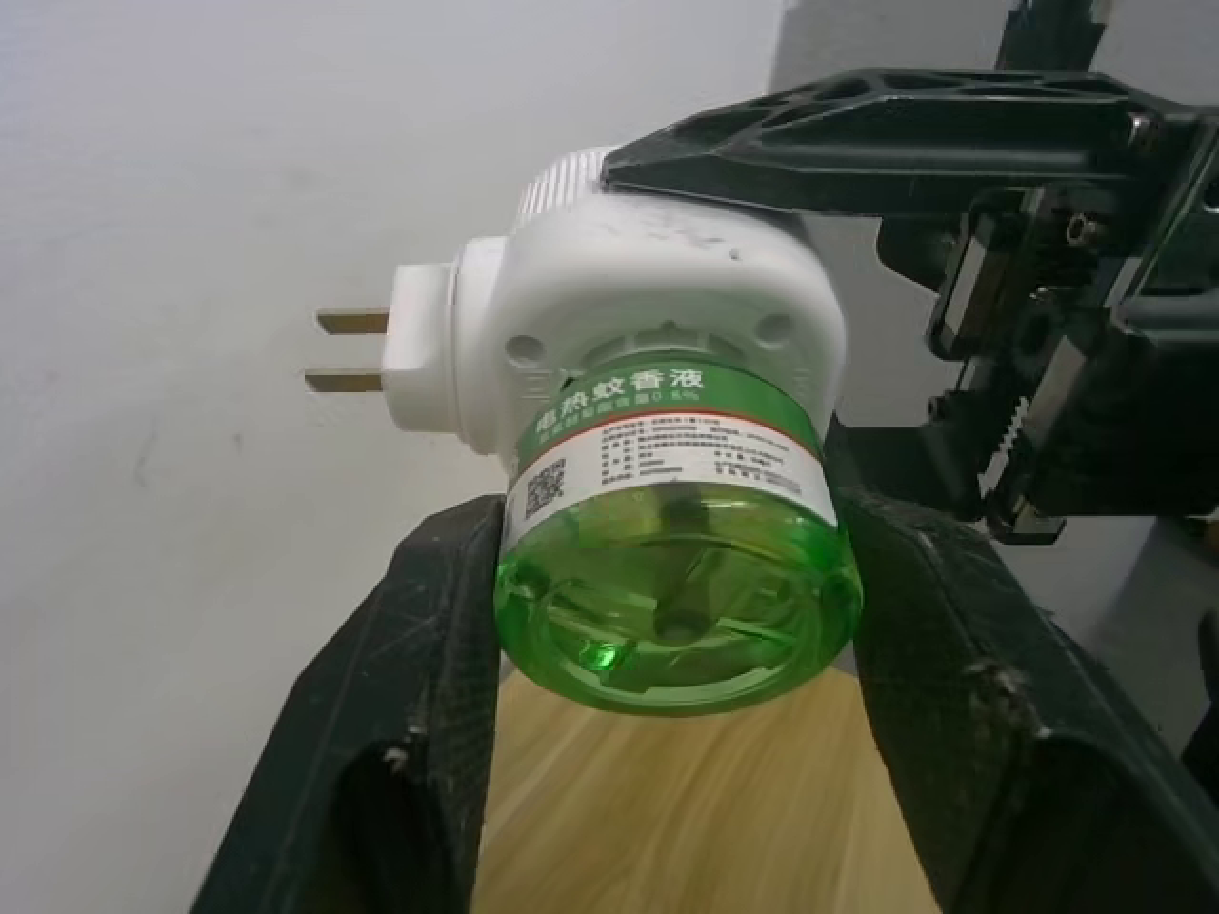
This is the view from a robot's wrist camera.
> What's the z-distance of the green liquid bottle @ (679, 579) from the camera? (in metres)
Roughly 0.08 m from the viewpoint.
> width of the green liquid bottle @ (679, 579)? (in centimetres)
Best guess: 4 cm.
